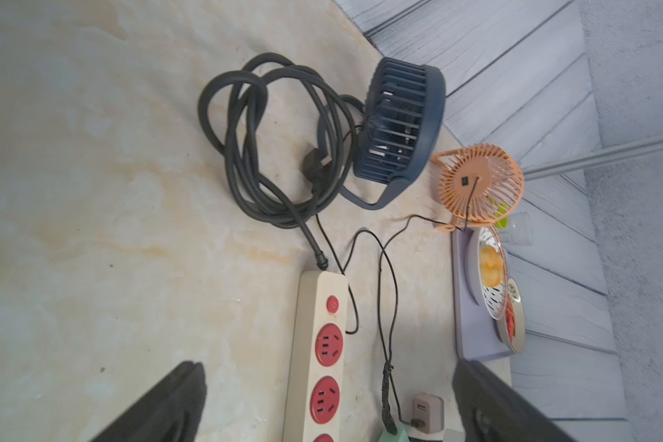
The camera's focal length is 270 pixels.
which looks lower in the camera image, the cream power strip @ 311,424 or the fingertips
the cream power strip @ 311,424

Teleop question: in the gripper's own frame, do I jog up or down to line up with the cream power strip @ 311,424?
down

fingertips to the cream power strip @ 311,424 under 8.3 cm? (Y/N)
N

